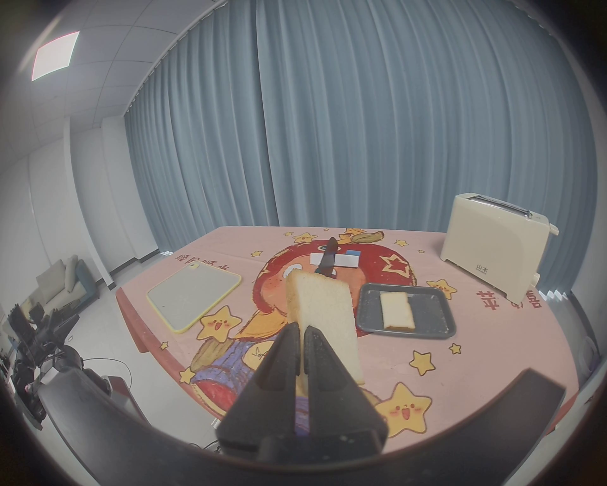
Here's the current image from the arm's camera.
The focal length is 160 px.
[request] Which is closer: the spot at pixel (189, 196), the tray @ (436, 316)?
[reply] It's the tray @ (436, 316).
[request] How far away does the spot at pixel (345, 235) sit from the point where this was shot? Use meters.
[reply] Roughly 0.530 meters.
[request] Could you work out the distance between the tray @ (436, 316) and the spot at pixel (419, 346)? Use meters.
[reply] ~0.063 meters
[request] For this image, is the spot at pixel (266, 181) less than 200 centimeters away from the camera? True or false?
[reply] true
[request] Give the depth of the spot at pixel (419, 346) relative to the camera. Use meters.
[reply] Maybe 0.176 meters.
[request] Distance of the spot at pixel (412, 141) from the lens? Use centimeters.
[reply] Around 72.2 centimeters.
